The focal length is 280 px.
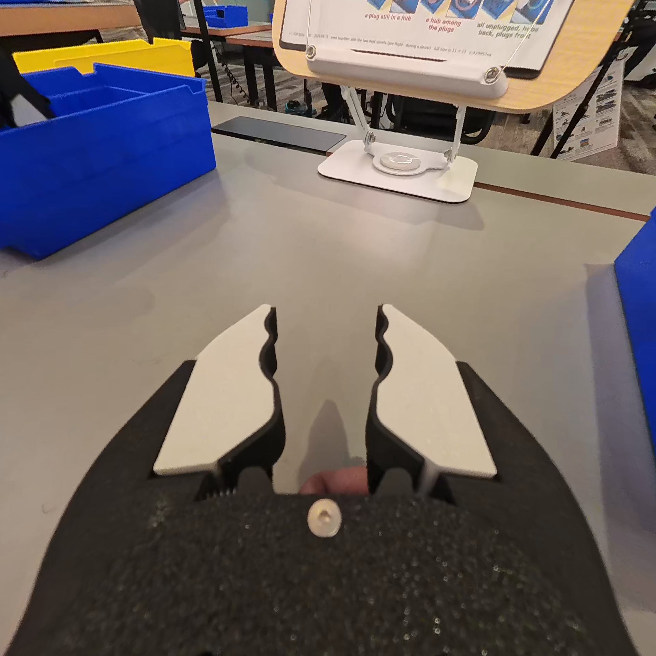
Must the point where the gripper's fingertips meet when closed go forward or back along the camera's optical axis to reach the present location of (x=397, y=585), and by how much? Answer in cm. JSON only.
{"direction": "back", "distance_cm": 10.2}

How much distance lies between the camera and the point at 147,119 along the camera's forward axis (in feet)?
1.007

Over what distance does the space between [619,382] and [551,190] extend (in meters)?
0.326

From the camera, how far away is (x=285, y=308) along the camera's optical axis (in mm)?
243

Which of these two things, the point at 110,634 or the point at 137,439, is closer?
the point at 110,634

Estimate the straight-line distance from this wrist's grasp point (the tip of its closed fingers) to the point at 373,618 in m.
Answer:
0.116

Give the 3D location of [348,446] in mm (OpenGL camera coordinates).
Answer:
(13, -73, -170)

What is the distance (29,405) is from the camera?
0.601 ft

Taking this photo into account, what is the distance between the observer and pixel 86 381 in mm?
195

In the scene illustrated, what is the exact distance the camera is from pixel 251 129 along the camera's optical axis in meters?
0.543

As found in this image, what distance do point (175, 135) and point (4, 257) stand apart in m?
0.227

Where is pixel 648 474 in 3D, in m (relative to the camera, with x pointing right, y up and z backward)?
(0.189, -0.086, -0.163)

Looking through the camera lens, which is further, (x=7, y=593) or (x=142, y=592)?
(x=7, y=593)

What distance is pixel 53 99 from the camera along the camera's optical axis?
1.231 feet

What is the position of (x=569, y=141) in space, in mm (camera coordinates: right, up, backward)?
(1482, 1146, -1689)

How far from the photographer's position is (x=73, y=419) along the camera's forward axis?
0.177m

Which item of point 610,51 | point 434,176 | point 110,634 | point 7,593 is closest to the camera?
point 110,634

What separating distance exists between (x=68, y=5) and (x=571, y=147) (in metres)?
2.377

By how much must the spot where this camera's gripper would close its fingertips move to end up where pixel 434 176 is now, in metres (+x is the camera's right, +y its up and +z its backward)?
(0.160, 0.218, -0.268)

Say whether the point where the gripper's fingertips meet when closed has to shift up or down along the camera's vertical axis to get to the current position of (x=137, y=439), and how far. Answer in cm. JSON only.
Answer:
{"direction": "down", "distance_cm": 3.7}

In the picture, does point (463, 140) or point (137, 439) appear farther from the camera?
point (463, 140)

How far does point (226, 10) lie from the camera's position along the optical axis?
206.6 cm

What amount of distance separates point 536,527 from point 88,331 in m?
0.290

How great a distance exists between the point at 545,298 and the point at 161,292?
35.5cm

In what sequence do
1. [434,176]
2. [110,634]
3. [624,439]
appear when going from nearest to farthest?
[110,634] → [624,439] → [434,176]

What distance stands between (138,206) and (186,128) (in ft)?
0.388

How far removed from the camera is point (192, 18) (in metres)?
2.280
